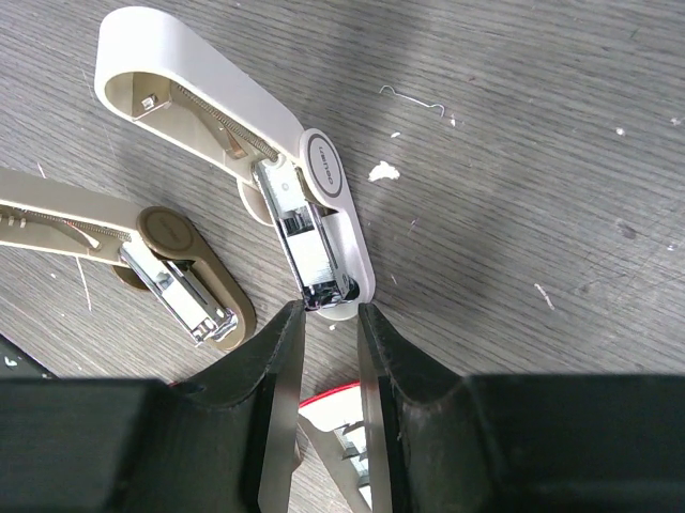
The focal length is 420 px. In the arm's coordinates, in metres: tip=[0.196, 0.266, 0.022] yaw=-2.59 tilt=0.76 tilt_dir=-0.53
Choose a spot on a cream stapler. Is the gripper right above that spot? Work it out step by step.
Cream stapler: pixel (143, 86)
Going straight down, the gripper lands at: (335, 307)
Offset right in the image ≈ -0.022 m
Offset up in the image ≈ 0.069 m
Image right, in the arm's axes = (cos(yaw), sin(yaw)) = (cos(-2.59), sin(-2.59)) = (-0.852, -0.524)
Image up, in the arm's axes = (-sin(yaw), cos(yaw)) = (0.524, -0.852)
Move = offset right × image right + offset up × image up = -0.022 × (-0.852, -0.524) + 0.069 × (0.524, -0.852) = (0.055, -0.047) m
New position = tip + move = (0.196, 0.266) + (0.055, -0.047) = (0.251, 0.219) m
Length of the move = √(0.055² + (-0.047)²) = 0.072 m
Lined up (within 0.02 m)? 0.072 ≥ 0.02, so no
